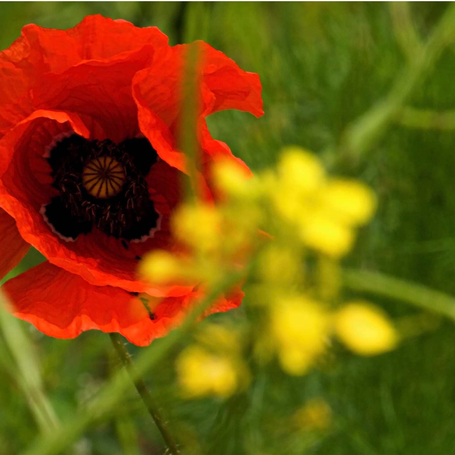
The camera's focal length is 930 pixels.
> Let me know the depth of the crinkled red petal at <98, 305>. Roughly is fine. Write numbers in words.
one hundred eighty-two millimetres
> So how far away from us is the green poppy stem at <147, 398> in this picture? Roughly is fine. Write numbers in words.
one hundred sixty-eight millimetres
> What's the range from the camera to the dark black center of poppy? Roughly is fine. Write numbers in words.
two hundred eight millimetres
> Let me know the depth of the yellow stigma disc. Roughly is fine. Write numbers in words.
two hundred nine millimetres
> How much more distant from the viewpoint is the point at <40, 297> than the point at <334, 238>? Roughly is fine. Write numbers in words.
forty-four millimetres
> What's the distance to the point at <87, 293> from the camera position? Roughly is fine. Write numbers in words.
one hundred eighty-seven millimetres
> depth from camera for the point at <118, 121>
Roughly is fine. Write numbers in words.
two hundred eleven millimetres
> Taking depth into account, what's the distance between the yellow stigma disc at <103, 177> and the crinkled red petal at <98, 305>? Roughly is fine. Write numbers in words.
thirty-eight millimetres
